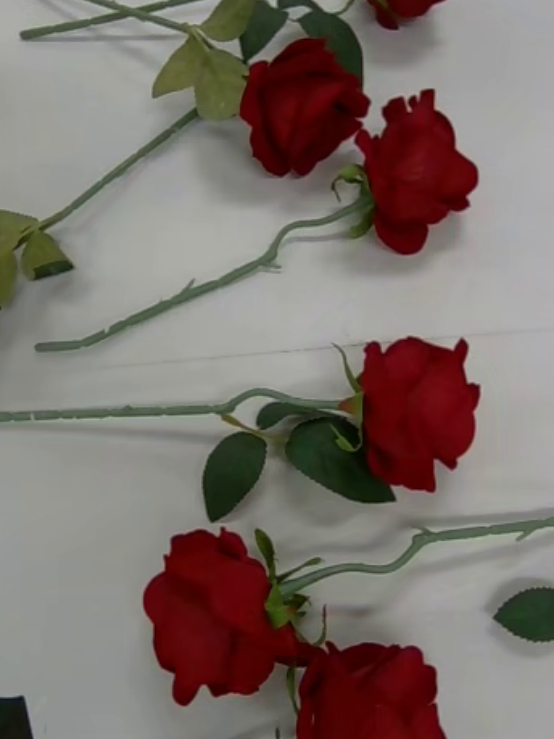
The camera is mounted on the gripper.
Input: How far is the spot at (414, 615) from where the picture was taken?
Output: about 34.0 cm
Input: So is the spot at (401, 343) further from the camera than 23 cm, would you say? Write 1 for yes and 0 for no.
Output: 1
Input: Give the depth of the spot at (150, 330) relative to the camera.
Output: about 41.7 cm
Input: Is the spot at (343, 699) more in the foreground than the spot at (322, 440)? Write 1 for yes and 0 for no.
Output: 1
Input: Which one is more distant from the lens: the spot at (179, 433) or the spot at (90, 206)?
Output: the spot at (90, 206)
